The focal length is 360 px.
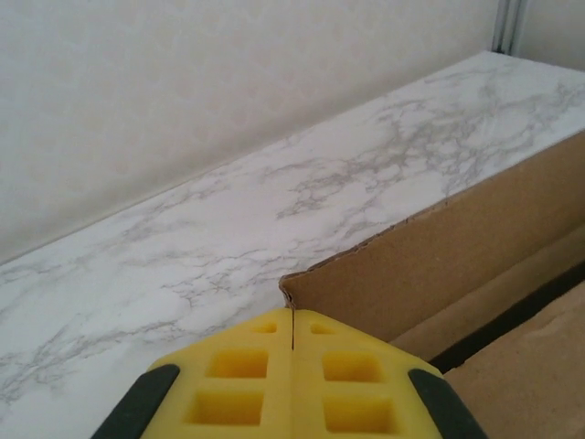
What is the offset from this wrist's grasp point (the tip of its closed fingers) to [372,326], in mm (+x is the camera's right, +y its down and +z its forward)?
(24, 3, 14)

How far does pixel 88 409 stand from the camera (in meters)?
0.30

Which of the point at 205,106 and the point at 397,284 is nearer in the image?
the point at 397,284

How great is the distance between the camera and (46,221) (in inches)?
20.15

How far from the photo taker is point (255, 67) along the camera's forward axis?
0.53m

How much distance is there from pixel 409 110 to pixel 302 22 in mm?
218

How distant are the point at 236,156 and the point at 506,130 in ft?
1.32

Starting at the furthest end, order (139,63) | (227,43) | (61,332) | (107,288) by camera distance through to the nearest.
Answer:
(227,43), (139,63), (107,288), (61,332)

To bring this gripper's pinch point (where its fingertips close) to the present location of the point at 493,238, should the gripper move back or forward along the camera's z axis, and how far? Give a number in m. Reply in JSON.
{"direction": "forward", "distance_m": 0.033}

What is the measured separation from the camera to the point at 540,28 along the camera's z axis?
66.5 cm

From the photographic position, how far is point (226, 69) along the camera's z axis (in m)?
0.51

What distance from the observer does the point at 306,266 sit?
0.38 meters

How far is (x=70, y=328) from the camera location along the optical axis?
375 mm

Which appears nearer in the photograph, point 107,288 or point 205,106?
point 107,288

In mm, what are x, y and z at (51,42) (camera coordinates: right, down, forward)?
(-273, -200, 404)

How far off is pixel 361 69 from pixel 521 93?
0.26 m

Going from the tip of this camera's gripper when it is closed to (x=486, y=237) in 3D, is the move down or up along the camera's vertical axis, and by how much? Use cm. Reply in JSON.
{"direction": "up", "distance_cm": 2.3}

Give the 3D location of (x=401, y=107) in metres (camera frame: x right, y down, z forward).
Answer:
(0.183, -0.183, 0.592)

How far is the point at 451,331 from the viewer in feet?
0.42

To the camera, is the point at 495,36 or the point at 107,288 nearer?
the point at 107,288

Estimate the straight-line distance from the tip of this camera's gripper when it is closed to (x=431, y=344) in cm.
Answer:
5.8

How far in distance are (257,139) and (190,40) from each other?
0.596 feet

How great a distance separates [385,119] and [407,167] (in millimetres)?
140

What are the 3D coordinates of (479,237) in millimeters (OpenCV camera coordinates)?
(66, 7, 124)

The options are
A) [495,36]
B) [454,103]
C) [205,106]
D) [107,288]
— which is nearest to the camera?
[107,288]

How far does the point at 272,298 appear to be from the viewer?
355 mm

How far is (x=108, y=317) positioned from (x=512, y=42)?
0.85 m
